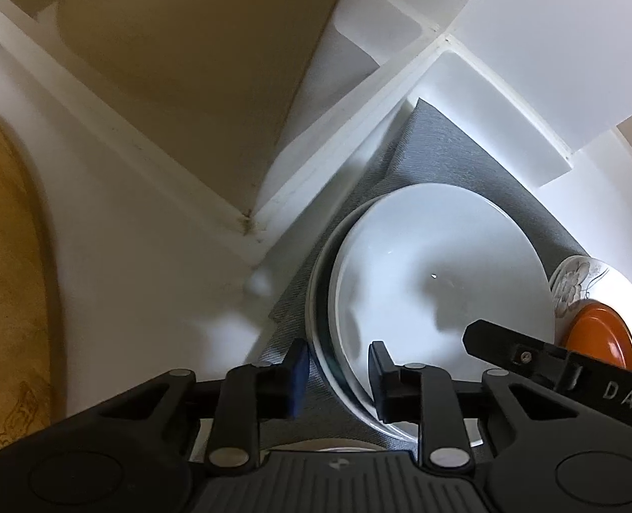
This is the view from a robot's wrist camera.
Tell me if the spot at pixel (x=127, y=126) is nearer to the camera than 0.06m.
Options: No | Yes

No

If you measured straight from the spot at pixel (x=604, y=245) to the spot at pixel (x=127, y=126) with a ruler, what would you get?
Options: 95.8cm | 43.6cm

43.6cm

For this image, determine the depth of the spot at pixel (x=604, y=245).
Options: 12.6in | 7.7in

12.6in

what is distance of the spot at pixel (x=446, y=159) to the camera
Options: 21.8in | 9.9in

9.9in

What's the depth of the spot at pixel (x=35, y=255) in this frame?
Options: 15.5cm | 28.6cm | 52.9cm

15.5cm

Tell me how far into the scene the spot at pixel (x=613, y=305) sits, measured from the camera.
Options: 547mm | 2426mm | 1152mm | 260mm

260mm

